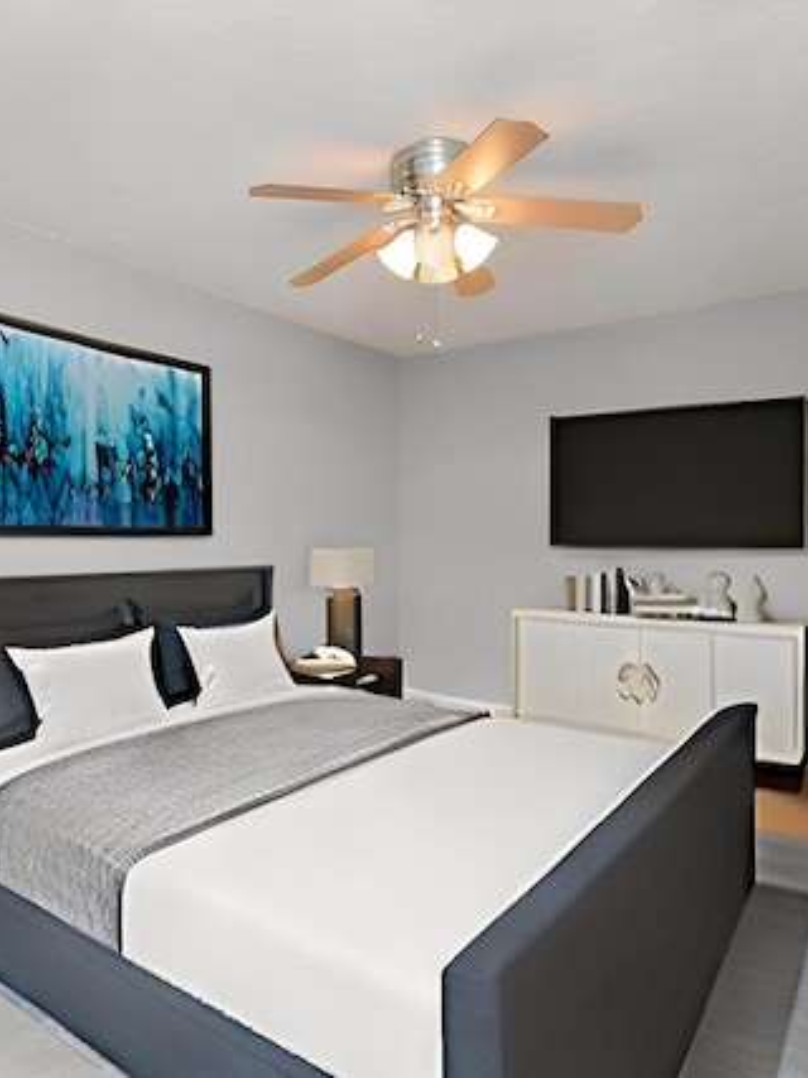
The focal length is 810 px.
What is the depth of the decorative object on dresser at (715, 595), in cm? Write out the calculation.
Edges: (718, 570), (718, 620)
Physical size ≈ 27.1 cm
Size in pixels = 620 - 570 = 50 px
Depth = focal length * physical size / size in pixels = 810 * 27.1 / 50 = 439.0 cm
